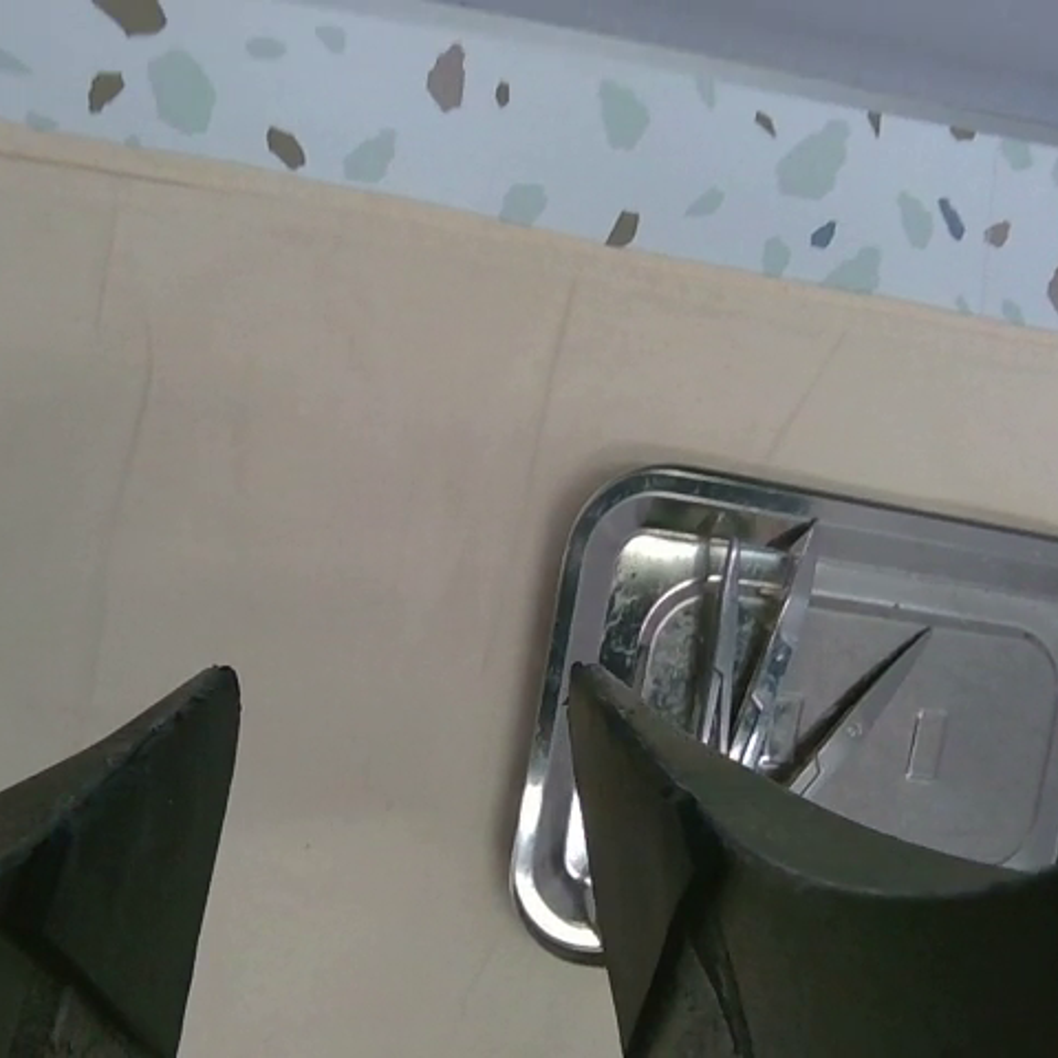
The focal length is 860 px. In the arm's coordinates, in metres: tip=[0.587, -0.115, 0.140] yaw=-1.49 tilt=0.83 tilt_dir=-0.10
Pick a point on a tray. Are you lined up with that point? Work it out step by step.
Tray: at (999, 754)
Going straight down, the gripper lands at: (346, 605)
Error right in the image ≈ 0.241 m
Error up in the image ≈ -0.060 m
Image right, in the arm's axes = (cos(yaw), sin(yaw)) = (cos(-1.49), sin(-1.49)) = (0.081, -0.997)
Image up, in the arm's axes = (-sin(yaw), cos(yaw)) = (0.997, 0.081)
Move = error right * image right + error up * image up = 0.241 * (0.081, -0.997) + (-0.060) * (0.997, 0.081) = (-0.040, -0.245) m
Goal = tip + move = (0.587, -0.115) + (-0.040, -0.245) = (0.547, -0.360) m
Length of the move = sqrt((-0.040)^2 + (-0.245)^2) = 0.248 m
Lined up (within 0.02 m)? 0.248 >= 0.02, so no
